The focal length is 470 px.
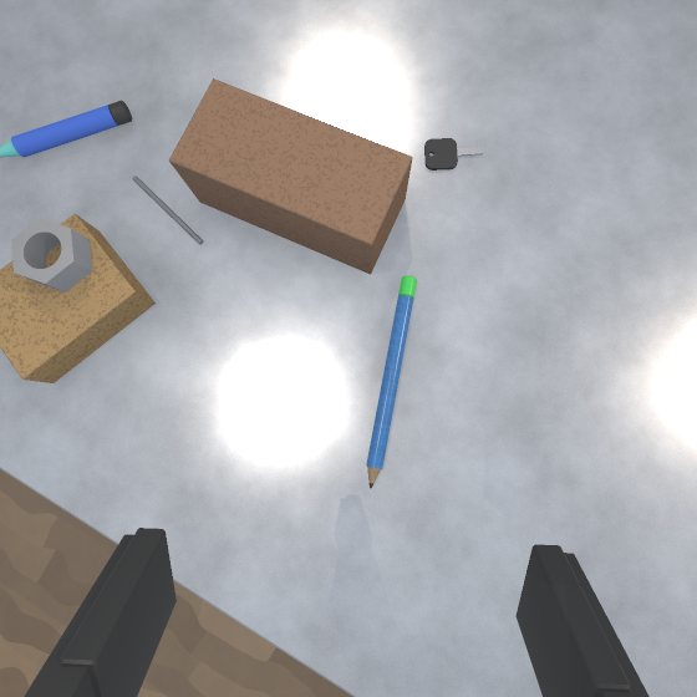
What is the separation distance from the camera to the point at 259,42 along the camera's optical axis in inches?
14.70

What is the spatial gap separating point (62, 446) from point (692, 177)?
19.34 inches

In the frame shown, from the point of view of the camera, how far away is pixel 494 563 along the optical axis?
1.005 feet

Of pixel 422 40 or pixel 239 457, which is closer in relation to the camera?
pixel 239 457

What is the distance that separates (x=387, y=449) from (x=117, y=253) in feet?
0.804

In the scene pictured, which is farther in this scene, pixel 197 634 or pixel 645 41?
pixel 197 634

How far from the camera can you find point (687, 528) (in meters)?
0.305

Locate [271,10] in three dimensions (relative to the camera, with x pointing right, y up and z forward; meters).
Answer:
(-0.062, 0.272, 0.378)

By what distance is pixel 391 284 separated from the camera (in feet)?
1.110

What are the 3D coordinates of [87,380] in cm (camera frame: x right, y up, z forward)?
(-18.6, -2.3, 33.5)

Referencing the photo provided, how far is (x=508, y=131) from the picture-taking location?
35.4 cm

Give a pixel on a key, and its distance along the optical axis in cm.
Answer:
(446, 153), 34.9 cm

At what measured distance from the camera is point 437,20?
0.371m

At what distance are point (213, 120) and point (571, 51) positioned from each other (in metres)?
0.279

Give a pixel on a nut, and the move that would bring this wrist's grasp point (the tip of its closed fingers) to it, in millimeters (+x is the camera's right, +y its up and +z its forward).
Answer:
(39, 248), offset (-203, 126, 183)

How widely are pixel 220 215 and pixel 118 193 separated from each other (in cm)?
8.2

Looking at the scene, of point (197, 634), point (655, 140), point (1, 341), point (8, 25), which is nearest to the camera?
point (1, 341)

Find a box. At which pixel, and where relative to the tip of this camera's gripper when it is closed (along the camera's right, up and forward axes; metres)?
(293, 174), offset (-0.034, 0.168, 0.166)

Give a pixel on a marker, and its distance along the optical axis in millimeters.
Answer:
[391, 377], 317 millimeters

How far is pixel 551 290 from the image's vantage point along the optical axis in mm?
333

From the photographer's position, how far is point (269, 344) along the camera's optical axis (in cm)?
33.5
